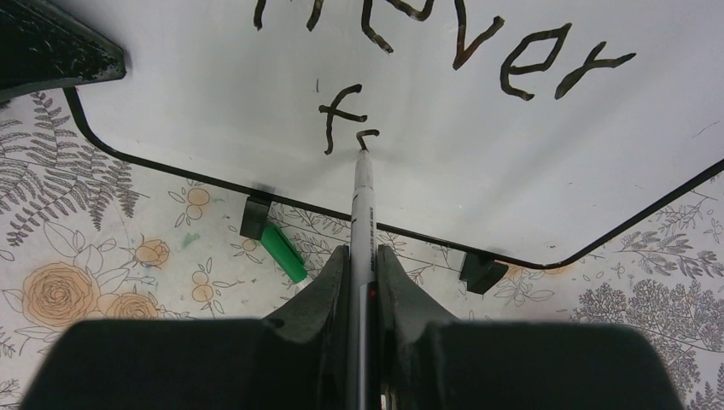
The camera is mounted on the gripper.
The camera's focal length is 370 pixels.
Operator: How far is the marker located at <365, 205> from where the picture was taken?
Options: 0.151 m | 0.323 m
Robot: 0.151 m
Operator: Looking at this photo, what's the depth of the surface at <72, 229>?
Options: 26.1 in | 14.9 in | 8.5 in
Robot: 8.5 in
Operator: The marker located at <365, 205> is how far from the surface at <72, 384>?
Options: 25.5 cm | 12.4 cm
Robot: 12.4 cm
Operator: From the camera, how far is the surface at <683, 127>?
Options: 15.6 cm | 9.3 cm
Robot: 15.6 cm
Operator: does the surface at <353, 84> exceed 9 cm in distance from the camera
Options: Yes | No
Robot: Yes
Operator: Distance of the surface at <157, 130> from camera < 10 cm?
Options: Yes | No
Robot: No
